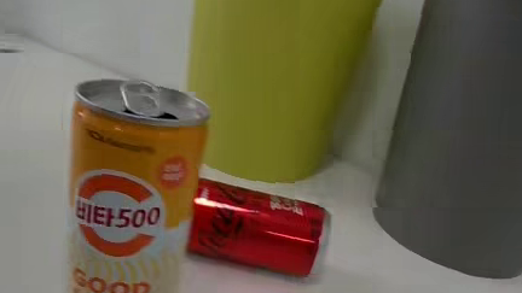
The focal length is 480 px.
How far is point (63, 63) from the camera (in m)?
0.742
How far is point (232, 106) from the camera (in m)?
0.459
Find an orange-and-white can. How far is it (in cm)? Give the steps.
Pixel: (133, 233)
Opposite edges: (71, 227), (187, 240)
Size in pixels = sqrt((187 - 71)^2 + (240 - 227)^2) = 117 px
Actual size: about 4.7 cm
Depth = focal length * actual size / size in pixels = 480 * 4.7 / 117 = 19.3 cm
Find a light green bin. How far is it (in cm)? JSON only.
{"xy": [282, 51], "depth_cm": 42.5}
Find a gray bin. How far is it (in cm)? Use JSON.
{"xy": [481, 123], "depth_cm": 35.9}
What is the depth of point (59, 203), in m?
0.362
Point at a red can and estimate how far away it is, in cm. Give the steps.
Pixel: (256, 227)
Opposite edges: (250, 266), (266, 193)
Size in pixels = sqrt((266 - 250)^2 + (266 - 193)^2) = 75 px
Actual size: about 5.2 cm
Depth = focal length * actual size / size in pixels = 480 * 5.2 / 75 = 33.3 cm
